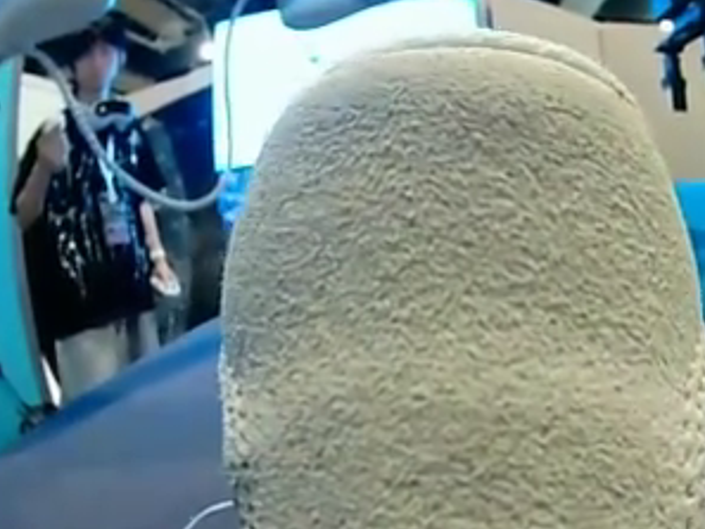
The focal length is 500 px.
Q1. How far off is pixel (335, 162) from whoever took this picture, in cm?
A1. 6.1 cm

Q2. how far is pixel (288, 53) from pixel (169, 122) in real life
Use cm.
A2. 87.5 cm

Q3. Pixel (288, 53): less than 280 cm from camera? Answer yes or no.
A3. yes

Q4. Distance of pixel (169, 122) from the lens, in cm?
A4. 241.1 cm

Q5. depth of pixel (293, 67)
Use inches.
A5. 73.2 in

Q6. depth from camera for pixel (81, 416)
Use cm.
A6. 38.5 cm

